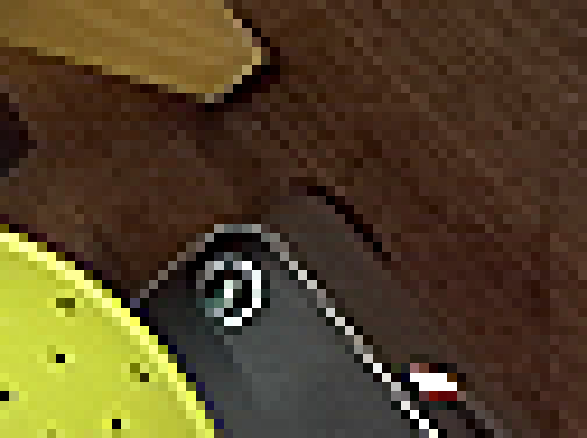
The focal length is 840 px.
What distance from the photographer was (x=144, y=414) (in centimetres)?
14.6

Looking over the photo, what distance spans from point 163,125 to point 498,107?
0.382m

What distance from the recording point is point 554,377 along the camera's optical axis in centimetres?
90.5

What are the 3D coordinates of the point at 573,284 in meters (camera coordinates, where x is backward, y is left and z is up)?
(-0.896, -0.263, -0.063)

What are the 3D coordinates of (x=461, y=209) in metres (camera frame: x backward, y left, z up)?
(-0.923, -0.166, 0.010)

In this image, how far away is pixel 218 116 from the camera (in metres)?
1.007

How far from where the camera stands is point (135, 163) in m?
1.055

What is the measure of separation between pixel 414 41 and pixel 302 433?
44.7 centimetres

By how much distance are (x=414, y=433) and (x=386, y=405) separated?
2.7cm

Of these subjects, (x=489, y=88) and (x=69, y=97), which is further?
(x=69, y=97)

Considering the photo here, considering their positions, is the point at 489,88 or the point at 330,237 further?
the point at 489,88

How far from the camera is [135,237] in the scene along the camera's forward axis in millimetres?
1061

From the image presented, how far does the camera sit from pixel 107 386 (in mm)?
148

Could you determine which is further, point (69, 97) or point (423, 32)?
point (69, 97)

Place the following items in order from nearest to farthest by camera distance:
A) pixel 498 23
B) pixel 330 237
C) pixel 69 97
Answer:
pixel 330 237, pixel 498 23, pixel 69 97

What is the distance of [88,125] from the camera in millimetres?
1079

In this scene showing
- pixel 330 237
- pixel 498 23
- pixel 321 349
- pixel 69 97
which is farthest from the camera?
pixel 69 97

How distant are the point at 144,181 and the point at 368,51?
0.315 metres

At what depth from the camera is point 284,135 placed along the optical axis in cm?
98.0

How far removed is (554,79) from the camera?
2.919 ft

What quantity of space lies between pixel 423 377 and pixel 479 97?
1.122 feet

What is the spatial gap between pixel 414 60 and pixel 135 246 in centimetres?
40.4

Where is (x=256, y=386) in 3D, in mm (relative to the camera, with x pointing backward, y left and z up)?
(-694, 31, -137)
